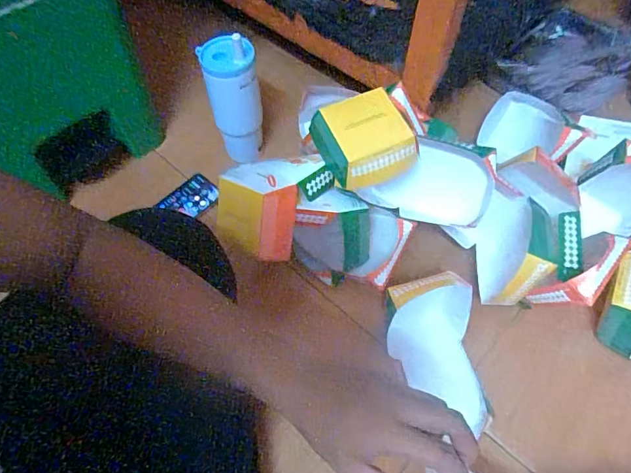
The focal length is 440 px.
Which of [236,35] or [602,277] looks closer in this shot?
[602,277]

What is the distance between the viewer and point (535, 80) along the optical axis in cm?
87.5

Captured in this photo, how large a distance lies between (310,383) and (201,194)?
38.4cm

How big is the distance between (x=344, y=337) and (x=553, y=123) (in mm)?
558

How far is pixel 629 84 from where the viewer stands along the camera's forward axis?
879 millimetres

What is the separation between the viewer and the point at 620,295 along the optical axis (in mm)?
596

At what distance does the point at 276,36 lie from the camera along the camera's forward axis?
0.935 m

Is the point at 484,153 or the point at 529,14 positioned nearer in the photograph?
the point at 484,153

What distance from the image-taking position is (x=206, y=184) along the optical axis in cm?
80.5

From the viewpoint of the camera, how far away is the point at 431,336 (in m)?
0.620

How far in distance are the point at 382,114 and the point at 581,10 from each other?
799 millimetres

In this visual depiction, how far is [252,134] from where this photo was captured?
2.536ft

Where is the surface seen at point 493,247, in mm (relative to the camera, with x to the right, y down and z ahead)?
(264, 17, 663)

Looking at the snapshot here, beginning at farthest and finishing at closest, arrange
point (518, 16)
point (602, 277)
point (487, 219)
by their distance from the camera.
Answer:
point (518, 16)
point (487, 219)
point (602, 277)

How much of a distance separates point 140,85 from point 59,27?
17.8 centimetres

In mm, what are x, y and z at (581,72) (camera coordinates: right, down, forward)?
(530, -327, 885)

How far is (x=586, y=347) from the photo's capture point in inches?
25.61

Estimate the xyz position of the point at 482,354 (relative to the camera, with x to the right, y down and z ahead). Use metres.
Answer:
(0.250, 0.177, 0.675)

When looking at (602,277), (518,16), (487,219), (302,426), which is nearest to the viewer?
(602,277)

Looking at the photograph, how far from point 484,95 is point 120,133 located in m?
0.696

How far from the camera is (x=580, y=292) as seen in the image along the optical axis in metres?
0.536

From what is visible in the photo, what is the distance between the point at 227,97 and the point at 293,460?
0.539 meters

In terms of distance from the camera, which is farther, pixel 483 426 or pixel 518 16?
pixel 518 16
